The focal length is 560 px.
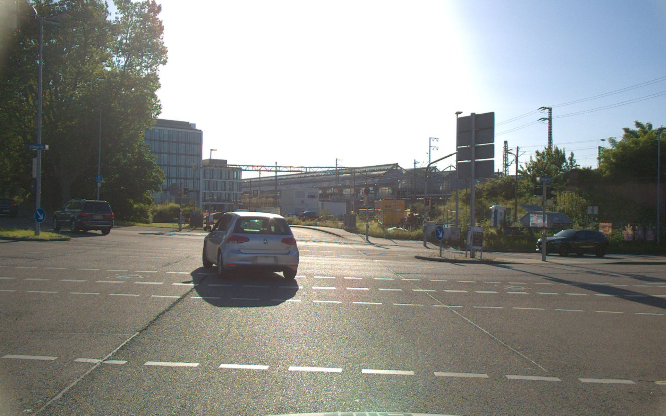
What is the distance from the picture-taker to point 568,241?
1270 inches

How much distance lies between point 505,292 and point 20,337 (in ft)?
29.3

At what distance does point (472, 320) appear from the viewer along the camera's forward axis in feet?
27.2

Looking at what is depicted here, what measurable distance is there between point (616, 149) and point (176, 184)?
1404 inches

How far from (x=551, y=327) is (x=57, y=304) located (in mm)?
7219

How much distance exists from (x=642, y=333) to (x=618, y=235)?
36467 mm

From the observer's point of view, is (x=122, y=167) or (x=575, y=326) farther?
(x=122, y=167)

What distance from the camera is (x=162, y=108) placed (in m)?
54.2

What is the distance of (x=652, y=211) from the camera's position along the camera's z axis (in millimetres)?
44640

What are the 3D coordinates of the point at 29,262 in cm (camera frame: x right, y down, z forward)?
(-808, 144, 1465)

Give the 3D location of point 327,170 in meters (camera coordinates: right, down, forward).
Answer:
(-0.97, -3.00, 51.70)

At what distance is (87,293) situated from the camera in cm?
951

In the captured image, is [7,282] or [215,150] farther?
[215,150]

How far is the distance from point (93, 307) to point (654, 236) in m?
42.8

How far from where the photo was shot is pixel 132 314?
792 cm

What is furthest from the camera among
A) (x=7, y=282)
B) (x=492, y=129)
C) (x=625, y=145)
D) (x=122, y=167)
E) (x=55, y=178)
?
(x=55, y=178)

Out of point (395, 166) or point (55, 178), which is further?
point (55, 178)

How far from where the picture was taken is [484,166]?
76.3 ft

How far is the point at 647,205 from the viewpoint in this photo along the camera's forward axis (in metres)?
45.6

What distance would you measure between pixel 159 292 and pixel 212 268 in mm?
4206

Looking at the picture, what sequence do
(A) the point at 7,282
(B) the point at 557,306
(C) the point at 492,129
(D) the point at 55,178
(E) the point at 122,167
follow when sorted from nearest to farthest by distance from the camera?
(B) the point at 557,306 → (A) the point at 7,282 → (C) the point at 492,129 → (E) the point at 122,167 → (D) the point at 55,178

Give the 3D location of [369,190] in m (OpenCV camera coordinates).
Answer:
(2.31, -1.03, 41.34)

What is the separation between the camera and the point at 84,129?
4552cm
